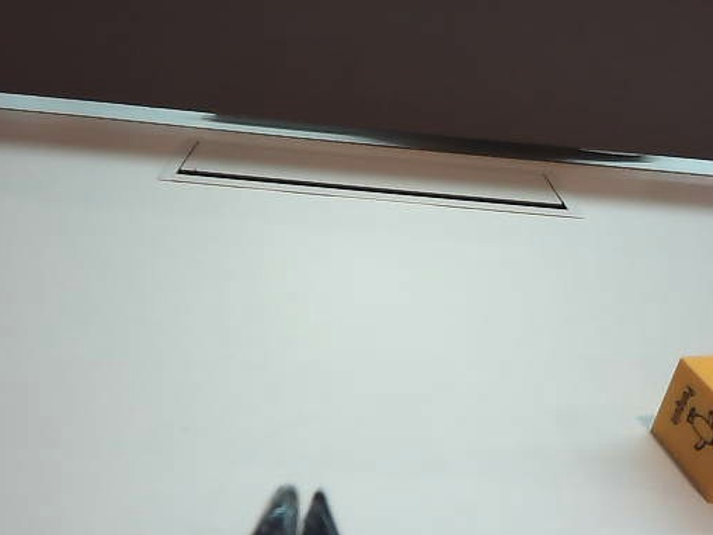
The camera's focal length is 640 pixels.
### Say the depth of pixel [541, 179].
It's 68.7 cm away.

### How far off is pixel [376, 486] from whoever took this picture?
About 30.2 cm from the camera.

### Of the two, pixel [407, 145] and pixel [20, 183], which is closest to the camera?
Pixel [20, 183].

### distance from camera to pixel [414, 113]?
The camera is 69.8 cm from pixel [414, 113].

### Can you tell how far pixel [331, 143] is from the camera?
It's roughly 72.8 cm from the lens.

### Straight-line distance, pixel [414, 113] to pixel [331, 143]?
They're about 10.1 cm apart.

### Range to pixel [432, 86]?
Pixel [432, 86] sits about 67.9 cm away.

